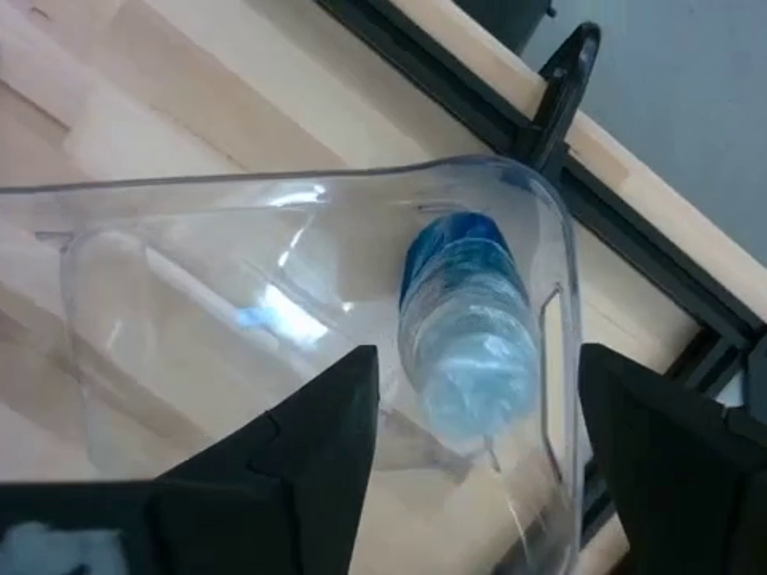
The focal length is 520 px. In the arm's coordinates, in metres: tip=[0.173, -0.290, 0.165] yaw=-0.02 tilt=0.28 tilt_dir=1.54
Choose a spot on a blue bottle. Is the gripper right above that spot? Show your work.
Blue bottle: at (468, 326)
Spot straight below the gripper: (491, 370)
Error right in the picture: about -0.005 m
Error up in the picture: about 0.009 m
Picture right, in the arm's axes = (cos(yaw), sin(yaw)) = (cos(-0.02), sin(-0.02)) = (1.000, -0.020)
Picture up, in the arm's axes = (-sin(yaw), cos(yaw)) = (0.020, 1.000)
Move = error right * picture right + error up * picture up = -0.005 * (1.000, -0.020) + 0.009 * (0.020, 1.000) = (-0.005, 0.009) m
Goal = tip + move = (0.173, -0.290) + (-0.005, 0.009) = (0.168, -0.281) m
Length of the move = sqrt((-0.005)^2 + 0.009^2) = 0.010 m
Lined up (within 0.02 m)? 0.010 < 0.02, so yes
